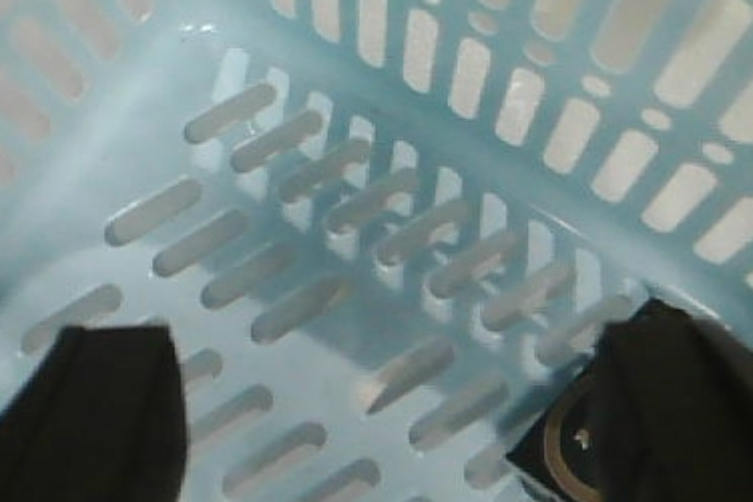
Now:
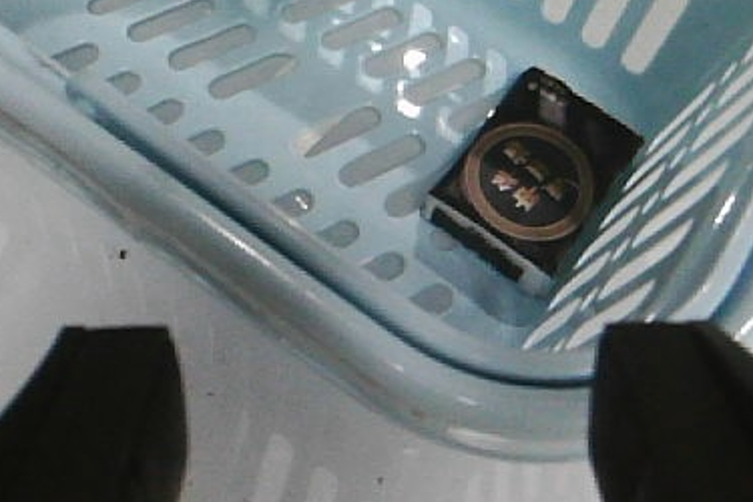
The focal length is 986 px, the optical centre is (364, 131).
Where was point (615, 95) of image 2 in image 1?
[741, 312]
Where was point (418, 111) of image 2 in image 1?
[498, 341]
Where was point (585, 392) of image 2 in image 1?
out of view
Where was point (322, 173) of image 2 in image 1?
[388, 435]
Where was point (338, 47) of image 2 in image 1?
[396, 261]
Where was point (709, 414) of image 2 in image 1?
on the gripper
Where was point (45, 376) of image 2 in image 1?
on the gripper
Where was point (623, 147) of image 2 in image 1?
out of view
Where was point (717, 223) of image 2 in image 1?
out of view
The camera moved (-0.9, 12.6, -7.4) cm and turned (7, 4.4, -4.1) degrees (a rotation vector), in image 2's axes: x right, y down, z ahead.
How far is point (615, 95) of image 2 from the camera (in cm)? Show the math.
In image 1: (741, 312)
Lens distortion: small
Corrected for the turn = (741, 312) rotated by (-7, -4.4, 4.1) degrees = (649, 458)
Disparity in y = 458 - 95 = 363 px
Pixels from centre = 458 - 131 = 327 px
Depth = (focal length * move down - pixels from centre * move ahead) / disparity = (986 * 12.6 - 327 * (-7.4)) / 363 = (12423.6 - (-2419.8)) / 363 = 14843.4 / 363 = 40.9 cm
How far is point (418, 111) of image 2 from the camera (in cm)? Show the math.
In image 1: (498, 341)
Lens distortion: small
Corrected for the turn = (498, 341) rotated by (-7, -4.4, 4.1) degrees = (405, 476)
Disparity in y = 476 - 111 = 365 px
Pixels from centre = 476 - 131 = 345 px
Depth = (focal length * move down - pixels from centre * move ahead) / disparity = (986 * 12.6 - 345 * (-7.4)) / 365 = (12423.6 - (-2553)) / 365 = 14976.6 / 365 = 41.0 cm
